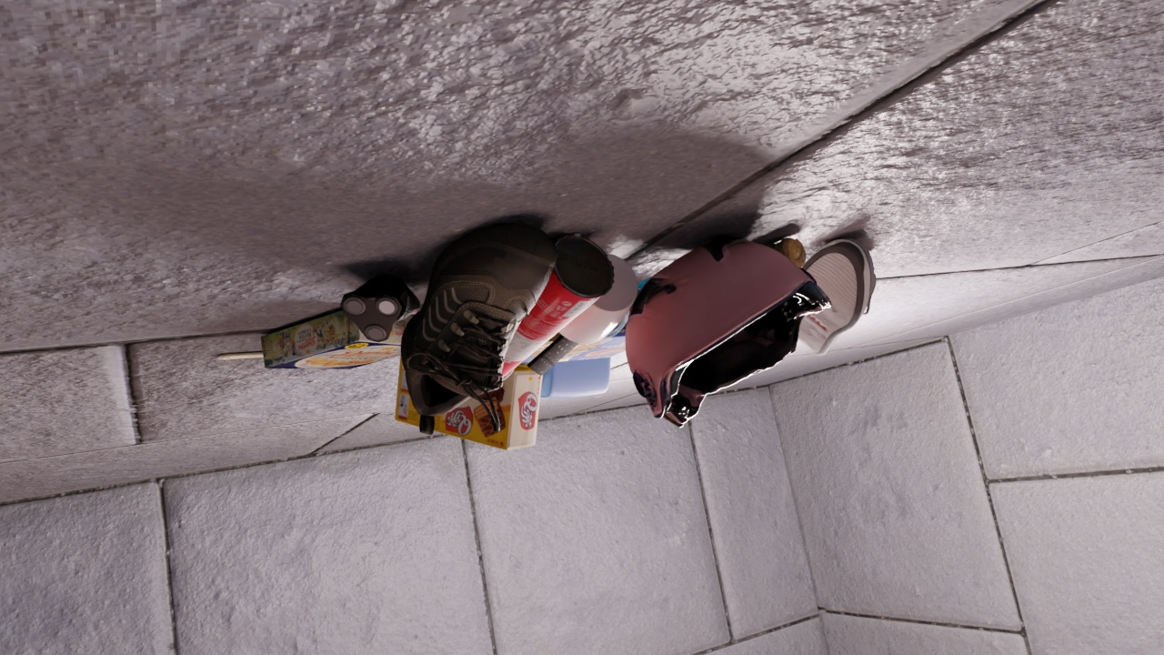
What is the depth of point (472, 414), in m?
1.17
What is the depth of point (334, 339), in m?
0.98
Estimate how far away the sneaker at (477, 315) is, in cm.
76.3
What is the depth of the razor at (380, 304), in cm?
83.6
